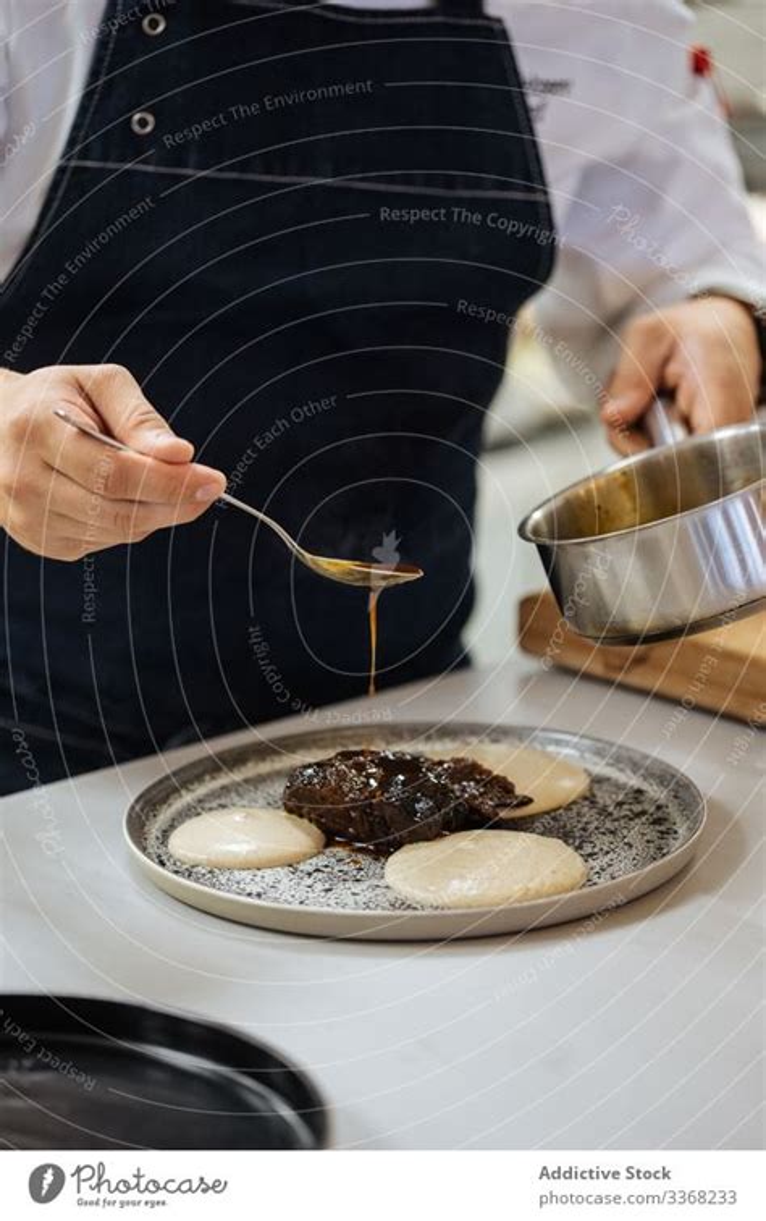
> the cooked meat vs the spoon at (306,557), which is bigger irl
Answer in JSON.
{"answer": "spoon"}
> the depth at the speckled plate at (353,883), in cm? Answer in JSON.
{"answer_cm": 100.5}
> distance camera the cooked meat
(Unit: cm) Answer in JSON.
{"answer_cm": 103.7}
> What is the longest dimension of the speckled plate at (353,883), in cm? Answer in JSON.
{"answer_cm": 26.7}
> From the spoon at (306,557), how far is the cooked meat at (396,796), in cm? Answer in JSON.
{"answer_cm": 12.6}
